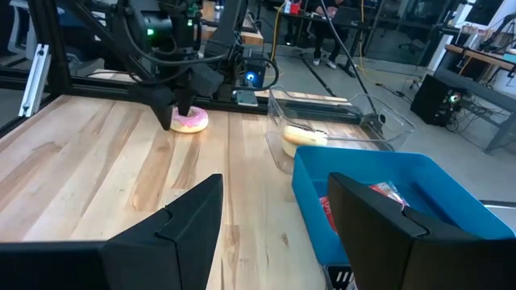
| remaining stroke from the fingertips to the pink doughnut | 40.3 cm |
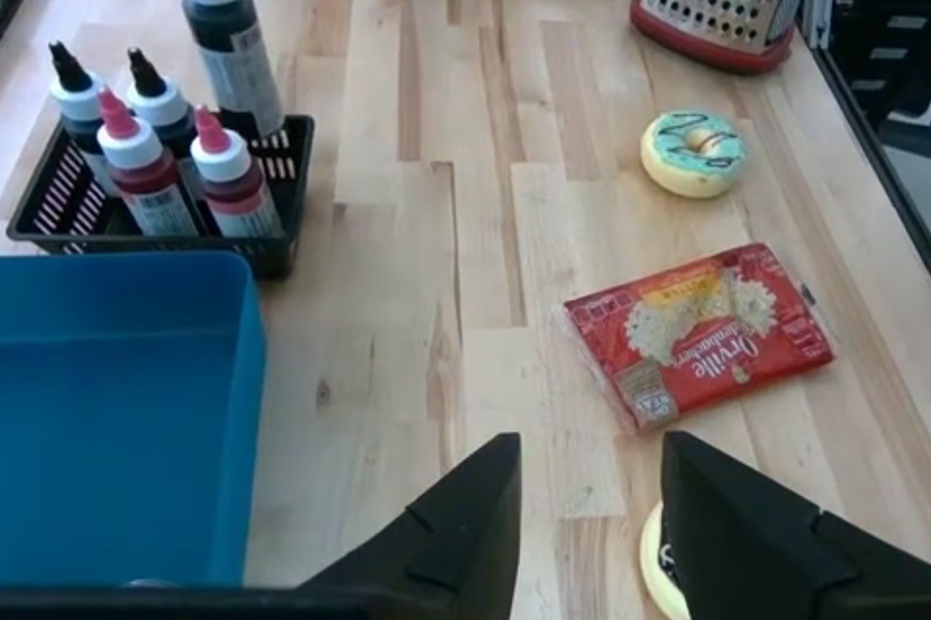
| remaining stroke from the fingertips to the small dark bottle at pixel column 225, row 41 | 26.5 cm |
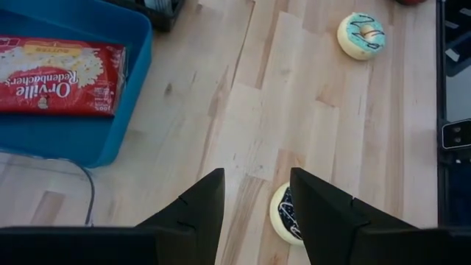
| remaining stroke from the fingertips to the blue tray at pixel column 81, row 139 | 17.5 cm |
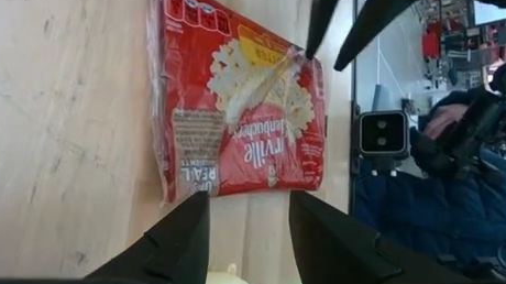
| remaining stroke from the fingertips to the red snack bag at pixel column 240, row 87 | 9.0 cm |
